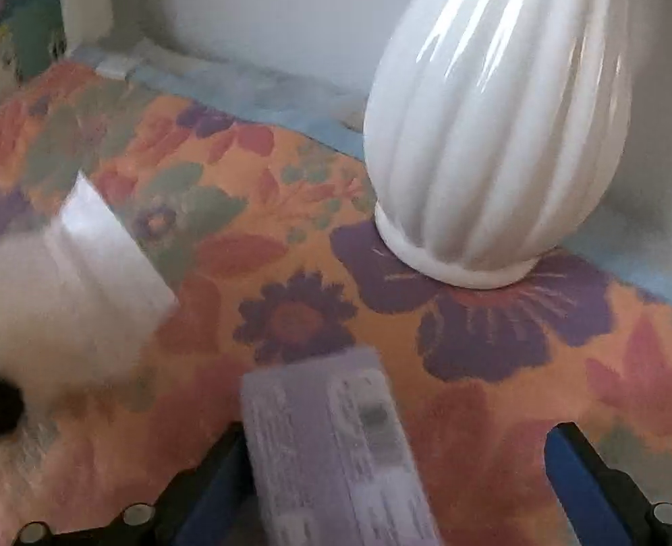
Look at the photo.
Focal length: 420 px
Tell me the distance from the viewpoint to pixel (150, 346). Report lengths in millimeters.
Around 134 millimeters.
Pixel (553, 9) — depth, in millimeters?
Around 80 millimeters.
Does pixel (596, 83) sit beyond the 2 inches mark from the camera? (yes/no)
Yes.
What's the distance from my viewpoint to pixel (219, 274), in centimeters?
Around 15.6 centimeters.
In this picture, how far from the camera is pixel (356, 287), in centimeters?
Around 15.4 centimeters.
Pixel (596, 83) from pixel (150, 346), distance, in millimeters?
Around 163 millimeters.
